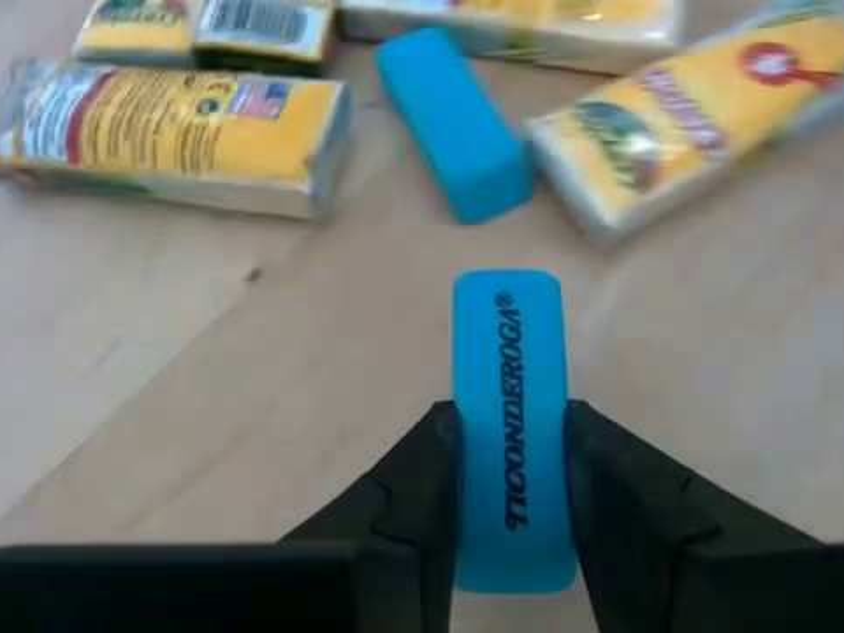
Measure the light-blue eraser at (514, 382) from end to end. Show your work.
Actual span ~ 5.1 cm
Endpoints: (513, 269), (516, 593)
Span in the image = sqrt((516 - 513)**2 + (593 - 269)**2) = 324 px
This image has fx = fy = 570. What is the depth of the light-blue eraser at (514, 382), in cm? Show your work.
Distance from the camera = focal length * actual span / span in the image = 570 * 5.1 / 324 = 9.0 cm
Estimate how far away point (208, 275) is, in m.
0.140
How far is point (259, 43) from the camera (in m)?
0.147
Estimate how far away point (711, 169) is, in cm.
13.1
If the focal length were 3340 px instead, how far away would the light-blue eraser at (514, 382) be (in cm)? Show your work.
Distance from the camera = focal length * actual span / span in the image = 3340 * 5.1 / 324 = 52.6 cm
